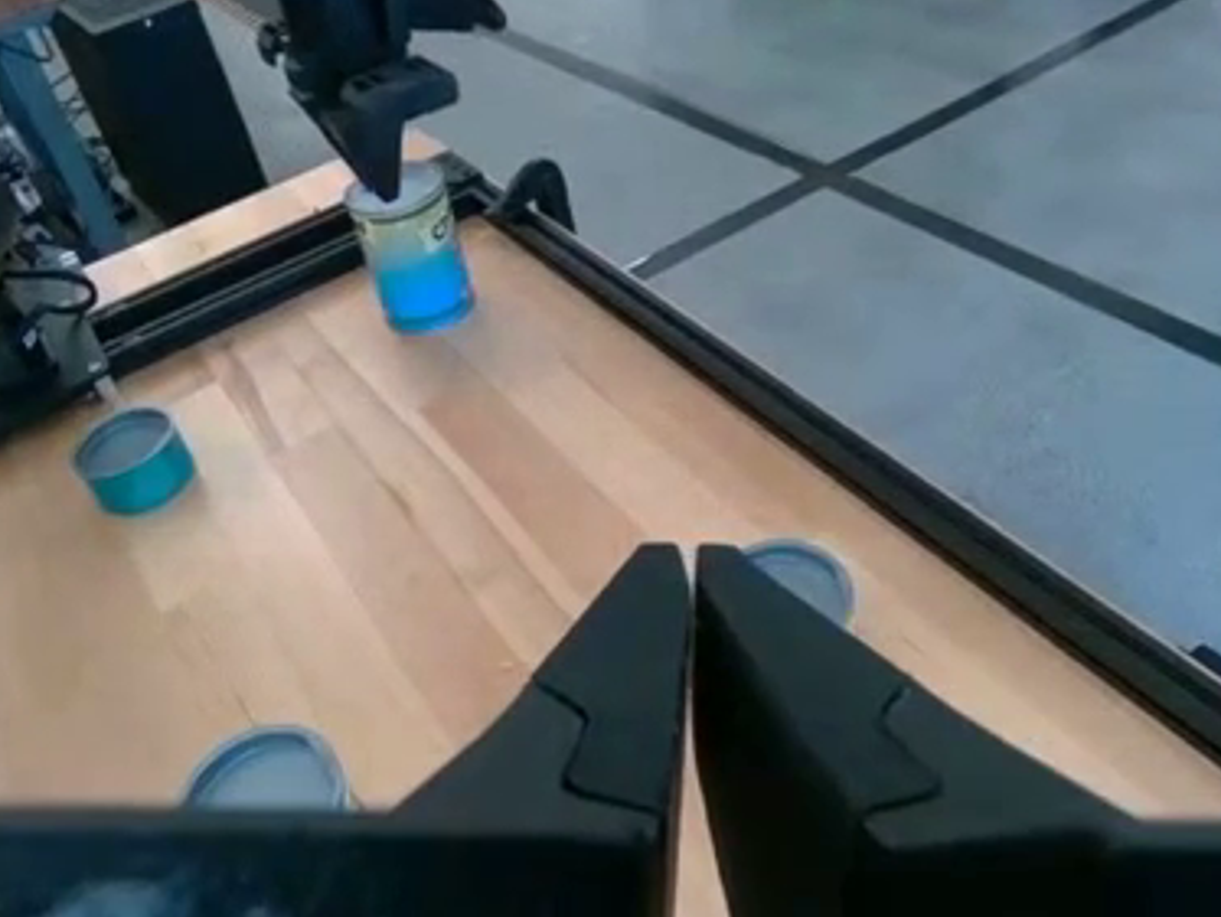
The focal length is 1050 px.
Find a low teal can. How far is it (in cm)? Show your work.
Location: (132, 461)
Edge pixels: (87, 485), (180, 439)
Size in pixels = sqrt((180 - 87)^2 + (485 - 439)^2) = 104 px
Physical size ≈ 6.0 cm
Depth = focal length * physical size / size in pixels = 1050 * 6.0 / 104 = 60.6 cm
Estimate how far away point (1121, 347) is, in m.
1.914
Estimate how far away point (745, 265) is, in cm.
230.5
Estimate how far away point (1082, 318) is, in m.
1.995
